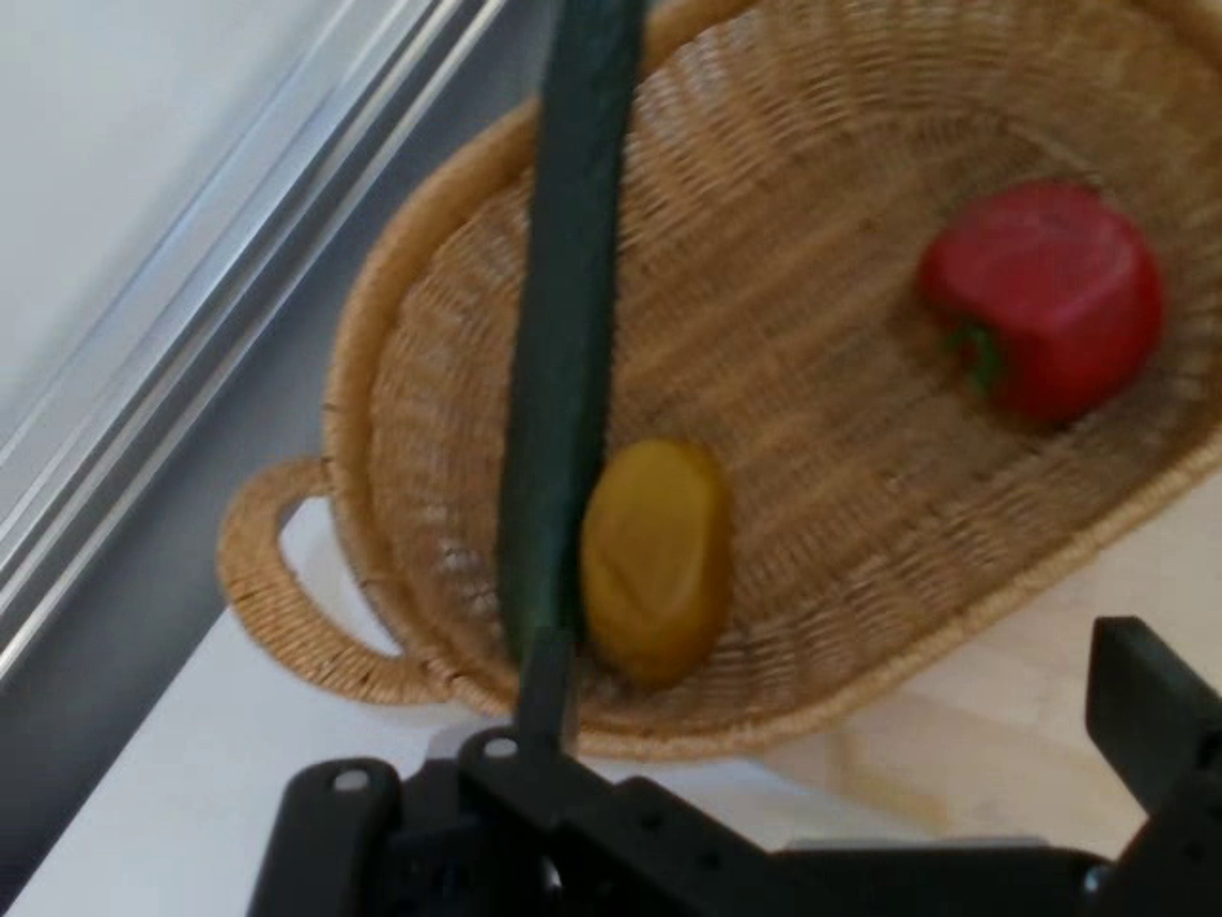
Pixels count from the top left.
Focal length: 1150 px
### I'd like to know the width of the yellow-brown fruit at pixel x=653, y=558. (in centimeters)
roughly 5.4 centimeters

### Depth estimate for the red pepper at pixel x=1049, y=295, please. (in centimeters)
roughly 38.1 centimeters

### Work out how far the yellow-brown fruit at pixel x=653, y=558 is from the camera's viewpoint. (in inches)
roughly 15.8 inches

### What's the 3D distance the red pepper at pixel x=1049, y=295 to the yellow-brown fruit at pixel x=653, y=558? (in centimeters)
roughly 15.7 centimeters

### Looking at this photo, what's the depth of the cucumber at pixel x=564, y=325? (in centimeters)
roughly 43.2 centimeters

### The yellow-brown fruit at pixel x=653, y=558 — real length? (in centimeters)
roughly 9.0 centimeters

